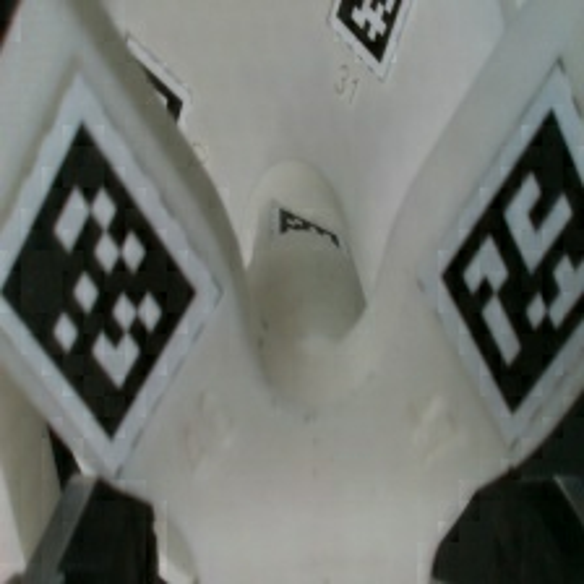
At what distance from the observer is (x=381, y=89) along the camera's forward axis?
161mm

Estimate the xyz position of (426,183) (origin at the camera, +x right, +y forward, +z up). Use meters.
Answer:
(0.021, 0.065, 0.009)

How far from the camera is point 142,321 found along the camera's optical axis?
63mm

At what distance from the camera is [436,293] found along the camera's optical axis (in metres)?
0.063

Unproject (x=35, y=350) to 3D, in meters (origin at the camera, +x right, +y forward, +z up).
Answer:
(-0.040, 0.063, -0.005)

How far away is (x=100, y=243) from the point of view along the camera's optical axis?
0.060 meters

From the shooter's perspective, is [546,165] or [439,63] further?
[439,63]

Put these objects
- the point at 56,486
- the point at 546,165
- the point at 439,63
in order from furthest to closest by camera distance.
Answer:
the point at 56,486
the point at 439,63
the point at 546,165

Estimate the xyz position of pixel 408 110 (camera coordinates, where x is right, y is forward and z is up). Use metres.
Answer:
(0.044, 0.163, 0.039)

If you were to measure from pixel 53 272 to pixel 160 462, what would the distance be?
0.91 inches

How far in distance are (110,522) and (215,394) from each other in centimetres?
2.1

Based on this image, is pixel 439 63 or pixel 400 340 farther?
pixel 439 63

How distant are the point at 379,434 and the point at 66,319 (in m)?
0.050

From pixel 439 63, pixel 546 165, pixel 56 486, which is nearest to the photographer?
pixel 546 165

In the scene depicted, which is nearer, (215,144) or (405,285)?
(405,285)

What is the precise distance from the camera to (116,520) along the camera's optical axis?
0.068m

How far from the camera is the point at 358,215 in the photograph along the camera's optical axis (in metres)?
0.170

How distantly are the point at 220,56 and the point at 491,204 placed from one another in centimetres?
11.9

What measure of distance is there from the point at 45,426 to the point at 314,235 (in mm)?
139

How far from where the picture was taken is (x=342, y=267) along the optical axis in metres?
0.113

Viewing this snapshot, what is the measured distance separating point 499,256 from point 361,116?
0.350ft

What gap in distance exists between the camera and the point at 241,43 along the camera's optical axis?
155mm

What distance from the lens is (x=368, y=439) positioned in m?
0.068
